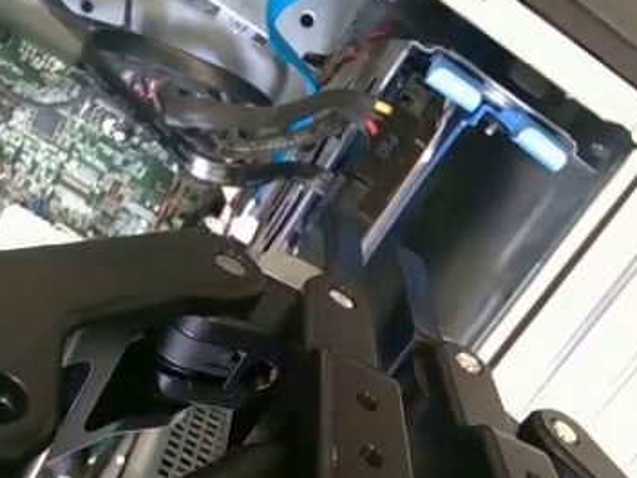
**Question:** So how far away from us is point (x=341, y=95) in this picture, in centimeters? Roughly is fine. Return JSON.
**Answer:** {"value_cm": 20}

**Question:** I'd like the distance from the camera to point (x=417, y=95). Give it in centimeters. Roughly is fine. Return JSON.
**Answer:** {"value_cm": 21}

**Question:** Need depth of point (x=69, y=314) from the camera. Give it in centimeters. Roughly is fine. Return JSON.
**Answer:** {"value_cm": 9}

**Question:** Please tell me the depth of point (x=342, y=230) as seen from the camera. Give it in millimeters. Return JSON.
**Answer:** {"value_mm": 152}

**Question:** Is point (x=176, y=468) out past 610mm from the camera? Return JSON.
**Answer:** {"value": false}

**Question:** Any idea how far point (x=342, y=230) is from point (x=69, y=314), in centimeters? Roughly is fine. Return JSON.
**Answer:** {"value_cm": 8}

